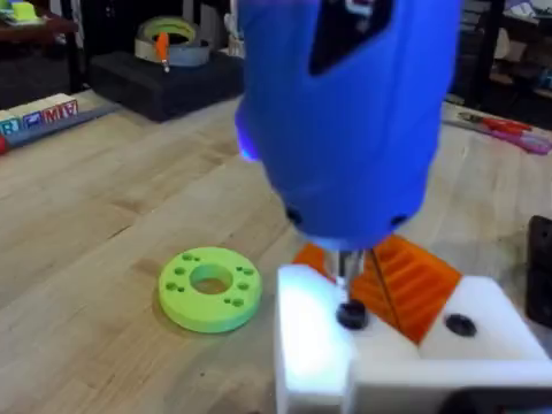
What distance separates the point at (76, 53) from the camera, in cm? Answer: Roughly 264 cm.
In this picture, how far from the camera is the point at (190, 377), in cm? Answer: Somewhere near 30 cm.
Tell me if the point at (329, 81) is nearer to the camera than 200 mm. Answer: yes
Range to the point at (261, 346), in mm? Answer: Its depth is about 335 mm.
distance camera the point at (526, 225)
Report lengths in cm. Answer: I'd say 55 cm.
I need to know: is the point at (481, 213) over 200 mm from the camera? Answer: yes
